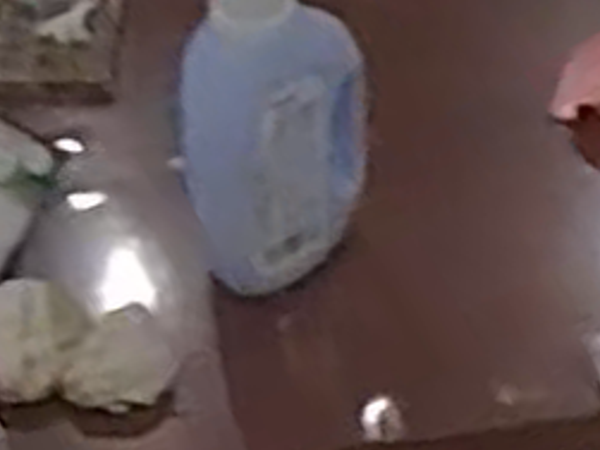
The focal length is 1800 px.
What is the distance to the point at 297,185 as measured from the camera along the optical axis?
1350 millimetres

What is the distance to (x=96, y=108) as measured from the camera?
5.311 feet

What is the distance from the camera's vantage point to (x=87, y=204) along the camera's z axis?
151.5 centimetres

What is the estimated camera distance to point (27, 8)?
1.677 metres

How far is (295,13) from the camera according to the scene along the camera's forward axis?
1.281 metres

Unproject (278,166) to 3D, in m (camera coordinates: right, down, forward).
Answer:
(-0.016, -0.043, 1.332)

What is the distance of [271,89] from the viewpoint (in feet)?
4.214

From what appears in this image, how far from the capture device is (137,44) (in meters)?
1.656

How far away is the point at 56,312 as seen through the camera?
4.575 ft

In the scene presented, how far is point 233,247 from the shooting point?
1395mm

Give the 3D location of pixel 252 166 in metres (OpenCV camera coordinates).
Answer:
(-0.035, -0.043, 1.322)

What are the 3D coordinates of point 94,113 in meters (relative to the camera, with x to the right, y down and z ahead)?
(-0.180, -0.098, 1.605)
